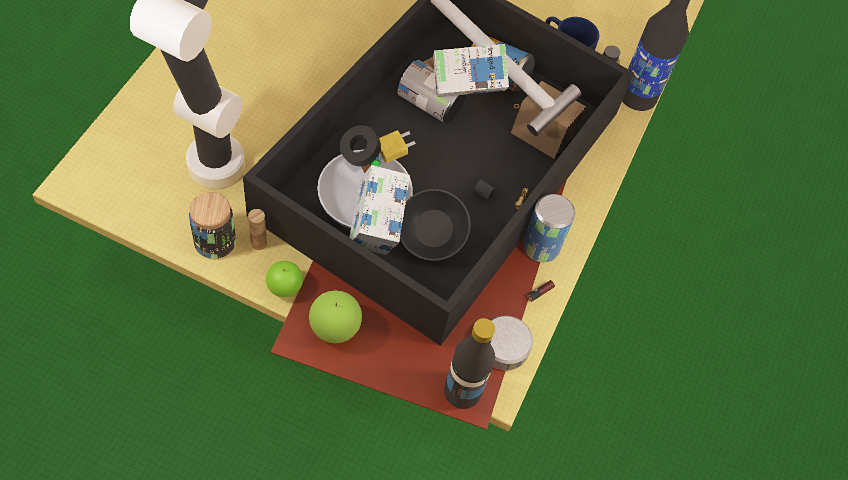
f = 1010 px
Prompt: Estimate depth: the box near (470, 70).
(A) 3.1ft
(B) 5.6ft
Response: (B) 5.6ft

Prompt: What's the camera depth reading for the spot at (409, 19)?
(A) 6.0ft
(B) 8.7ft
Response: (A) 6.0ft

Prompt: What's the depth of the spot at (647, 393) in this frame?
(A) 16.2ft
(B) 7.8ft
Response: (B) 7.8ft

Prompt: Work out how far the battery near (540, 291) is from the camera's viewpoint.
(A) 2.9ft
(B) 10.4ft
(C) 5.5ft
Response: (C) 5.5ft

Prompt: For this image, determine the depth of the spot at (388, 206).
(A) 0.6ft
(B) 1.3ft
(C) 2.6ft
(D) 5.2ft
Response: (D) 5.2ft

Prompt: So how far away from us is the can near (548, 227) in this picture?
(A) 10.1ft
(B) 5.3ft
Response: (B) 5.3ft

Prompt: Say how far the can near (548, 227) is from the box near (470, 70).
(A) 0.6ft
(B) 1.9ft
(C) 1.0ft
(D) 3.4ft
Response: (C) 1.0ft

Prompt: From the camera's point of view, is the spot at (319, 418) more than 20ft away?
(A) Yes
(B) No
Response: (B) No

